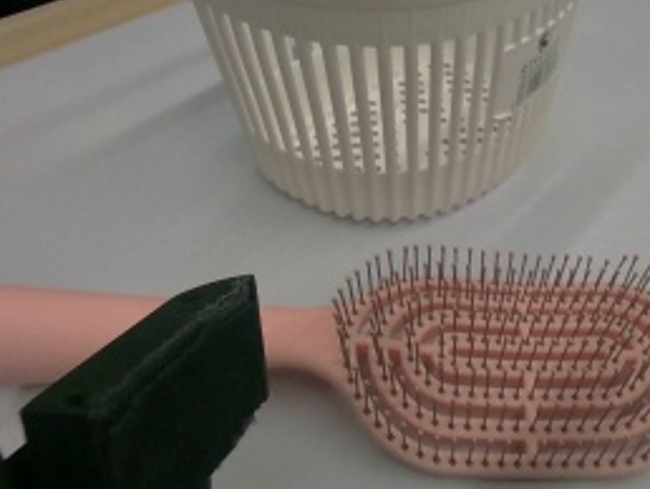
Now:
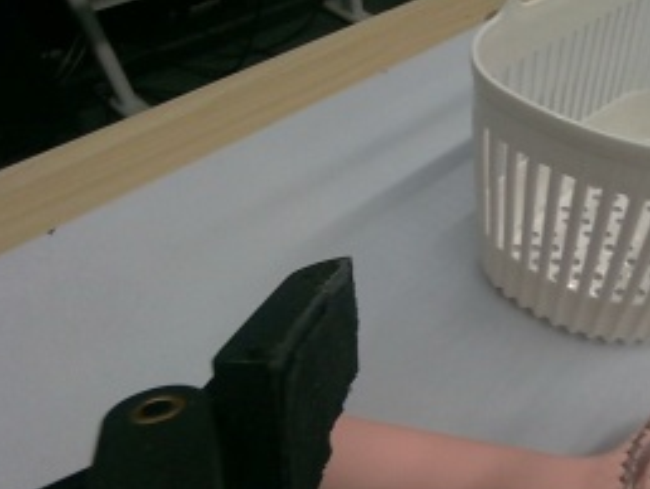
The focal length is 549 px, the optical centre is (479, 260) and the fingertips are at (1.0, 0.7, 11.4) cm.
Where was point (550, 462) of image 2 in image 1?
[283, 314]
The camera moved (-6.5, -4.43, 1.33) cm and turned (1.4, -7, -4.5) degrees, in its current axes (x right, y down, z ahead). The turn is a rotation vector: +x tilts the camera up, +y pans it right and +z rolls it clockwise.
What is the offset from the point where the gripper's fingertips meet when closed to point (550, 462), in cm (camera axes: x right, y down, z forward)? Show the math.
Same point in image 1: (283, 314)
Lens distortion: small
With the camera's turn undone = (283, 314) rotated by (-1.4, 7, 4.5) degrees = (351, 313)
Parallax in x = 351 - 550 = -199 px
Pixels from centre = 351 - 479 = -128 px
Depth = (focal length * move right - pixels from centre * move ahead) / parallax = (549 * (-6.5) - (-128) * 1.33) / (-199) = (-3568.5 - (-170.24)) / (-199) = -3398.26 / (-199) = 17.1 cm
Right of the camera = (x - centre x) * depth / focal length = (550 - 479) * 17.1 / 549 = 2.2 cm
Down from the camera = (y - centre y) * depth / focal length = (462 - 260) * 17.1 / 549 = 6.3 cm
From the fingertips = (right, down, depth) - fingertips = (2.2, 6.3, 17.1) - (1.0, 0.7, 11.4) = (1.2, 5.6, 5.7) cm
Is that point where the fingertips would close? no
